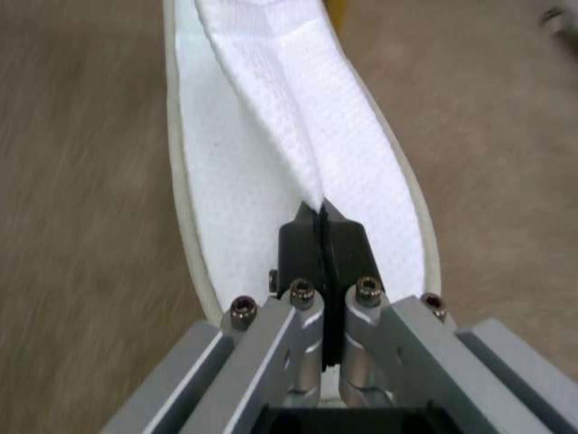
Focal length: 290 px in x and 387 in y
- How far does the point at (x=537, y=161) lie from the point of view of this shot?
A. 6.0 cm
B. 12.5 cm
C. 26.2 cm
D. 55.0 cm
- D
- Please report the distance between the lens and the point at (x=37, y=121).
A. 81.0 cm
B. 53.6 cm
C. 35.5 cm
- C
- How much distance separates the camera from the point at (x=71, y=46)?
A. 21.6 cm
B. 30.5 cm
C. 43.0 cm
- C
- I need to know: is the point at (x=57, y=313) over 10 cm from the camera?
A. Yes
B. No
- A
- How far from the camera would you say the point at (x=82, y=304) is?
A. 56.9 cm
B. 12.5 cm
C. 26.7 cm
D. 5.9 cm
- C
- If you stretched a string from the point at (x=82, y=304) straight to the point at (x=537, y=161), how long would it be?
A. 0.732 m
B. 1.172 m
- A
